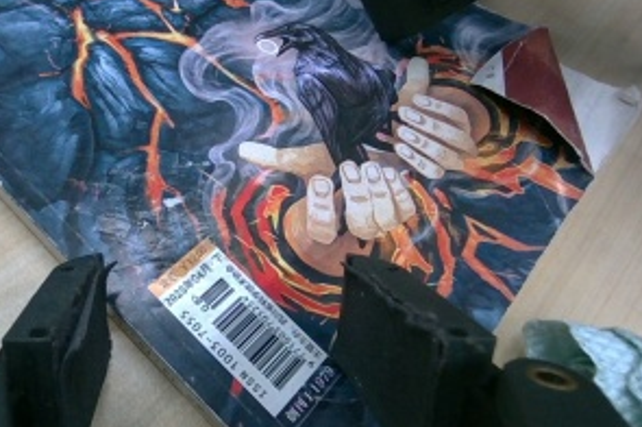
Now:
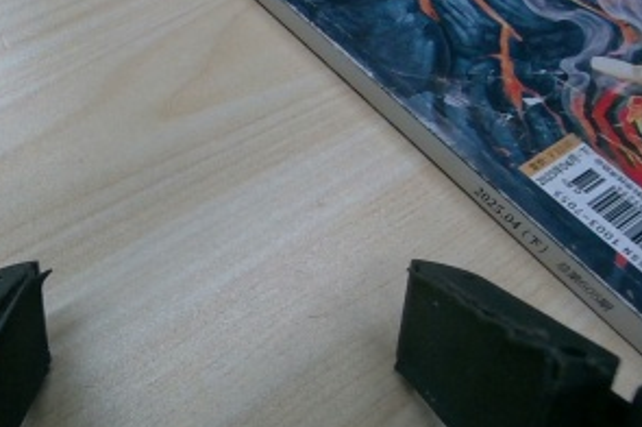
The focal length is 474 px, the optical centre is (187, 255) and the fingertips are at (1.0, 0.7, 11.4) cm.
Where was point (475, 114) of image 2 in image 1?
[109, 224]
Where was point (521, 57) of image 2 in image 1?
[169, 148]
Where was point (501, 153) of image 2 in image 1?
[131, 271]
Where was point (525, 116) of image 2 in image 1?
[162, 222]
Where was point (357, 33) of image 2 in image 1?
out of view
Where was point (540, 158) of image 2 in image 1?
[172, 272]
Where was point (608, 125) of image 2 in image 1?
[244, 223]
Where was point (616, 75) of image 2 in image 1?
[261, 162]
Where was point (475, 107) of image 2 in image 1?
[110, 216]
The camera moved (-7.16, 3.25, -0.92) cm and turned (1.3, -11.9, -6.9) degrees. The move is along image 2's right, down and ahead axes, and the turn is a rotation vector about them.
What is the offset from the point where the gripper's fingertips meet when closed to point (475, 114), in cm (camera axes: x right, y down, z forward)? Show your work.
Match in image 1: (109, 224)
Lens distortion: small
Corrected for the turn = (109, 224) rotated by (-1.3, 11.9, 6.9) degrees = (212, 232)
Disparity in x = 212 - 475 = -263 px
Pixels from centre = 212 - 187 = 25 px
Depth = (focal length * move right - pixels from centre * move ahead) / disparity = (474 * (-7.16) - 25 * (-0.92)) / (-263) = (-3393.84 - (-23)) / (-263) = -3370.84 / (-263) = 12.8 cm
Right of the camera = (x - centre x) * depth / focal length = (475 - 187) * 12.8 / 474 = 7.8 cm
Down from the camera = (y - centre y) * depth / focal length = (114 - 255) * 12.8 / 474 = -3.8 cm
From the fingertips = (right, down, depth) - fingertips = (7.8, -3.8, 12.8) - (1.0, 0.7, 11.4) = (6.8, -4.5, 1.4) cm
Would the fingertips close on that exact spot? no
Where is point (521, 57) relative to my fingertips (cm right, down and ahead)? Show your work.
Match in image 1: (169, 148)
Lens distortion: small
Corrected for the turn = (169, 148) rotated by (-1.3, 11.9, 6.9) degrees = (280, 162)
Disparity in x = 280 - 521 = -241 px
Pixels from centre = 280 - 187 = 93 px
Depth = (focal length * move right - pixels from centre * move ahead) / disparity = (474 * (-7.16) - 93 * (-0.92)) / (-241) = (-3393.84 - (-85.56)) / (-241) = -3308.28 / (-241) = 13.7 cm
Right of the camera: about 9.8 cm
Down from the camera: about -5.8 cm
From the fingertips = (right, down, depth) - fingertips = (9.8, -5.8, 13.7) - (1.0, 0.7, 11.4) = (8.8, -6.5, 2.3) cm
Would the fingertips close on that exact spot? no
